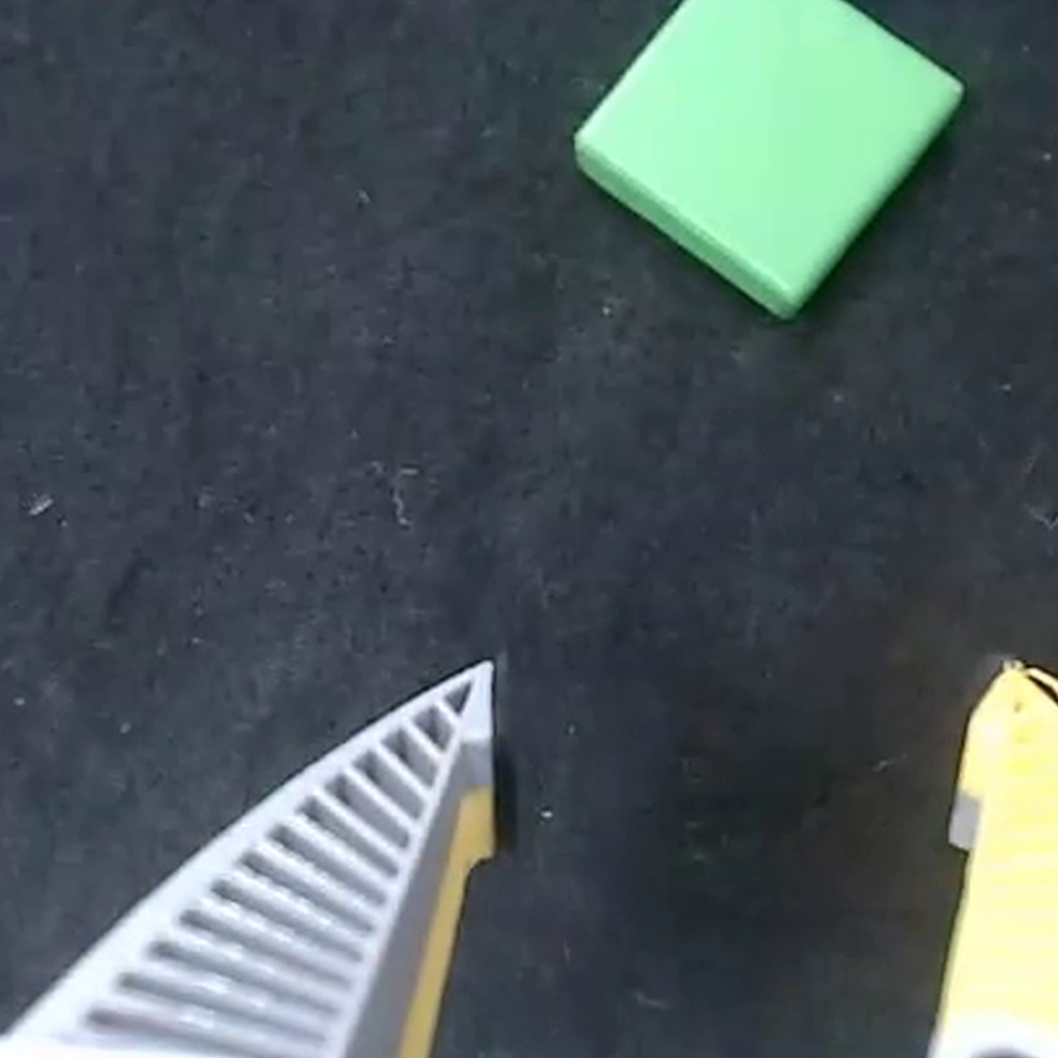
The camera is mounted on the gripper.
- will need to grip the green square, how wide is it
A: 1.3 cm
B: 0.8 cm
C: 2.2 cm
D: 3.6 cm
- D
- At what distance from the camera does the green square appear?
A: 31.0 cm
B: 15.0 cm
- B
